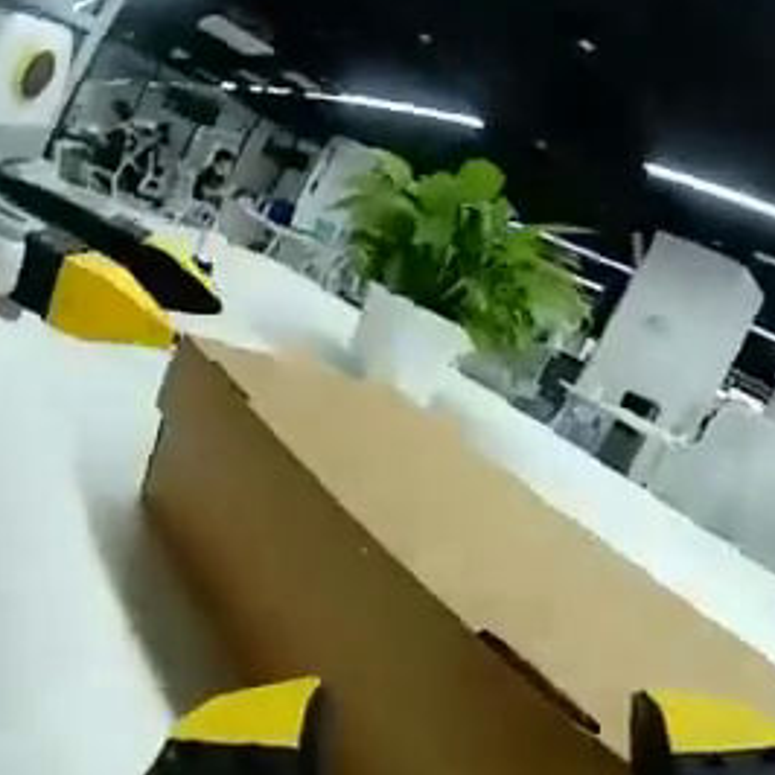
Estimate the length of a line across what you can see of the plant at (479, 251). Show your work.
True span ≈ 36.6 cm
Endpoints: (359, 179), (584, 314)
Span in the image = √((584 − 359)² + (314 − 179)²) = 262 px
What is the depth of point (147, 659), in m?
0.188
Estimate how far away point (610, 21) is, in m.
2.634
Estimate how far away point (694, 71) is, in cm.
267.0
